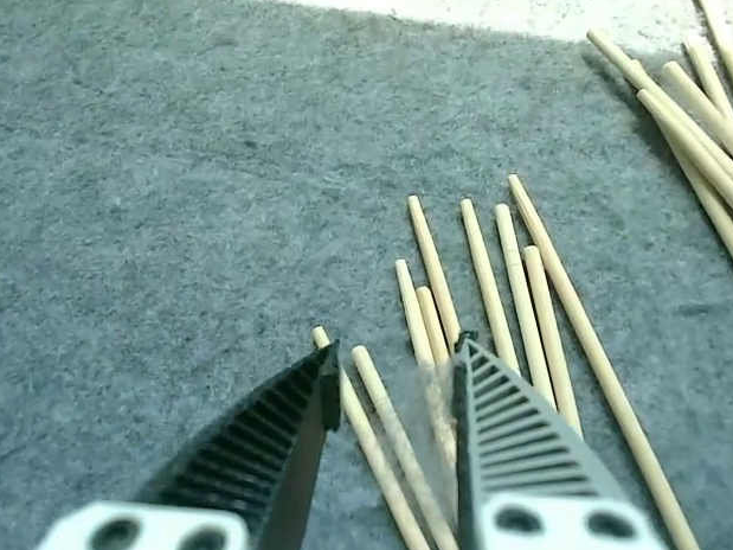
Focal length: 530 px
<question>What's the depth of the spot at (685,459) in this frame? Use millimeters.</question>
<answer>Around 162 millimeters.</answer>
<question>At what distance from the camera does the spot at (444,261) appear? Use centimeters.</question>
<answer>Around 19.6 centimeters.</answer>
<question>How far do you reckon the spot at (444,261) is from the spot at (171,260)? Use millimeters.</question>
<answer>Around 105 millimeters.</answer>
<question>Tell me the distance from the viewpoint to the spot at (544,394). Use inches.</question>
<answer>Around 6.7 inches.</answer>
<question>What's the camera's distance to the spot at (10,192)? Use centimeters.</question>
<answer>Around 22.1 centimeters.</answer>
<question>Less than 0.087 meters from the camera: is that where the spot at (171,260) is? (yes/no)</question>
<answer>No.</answer>
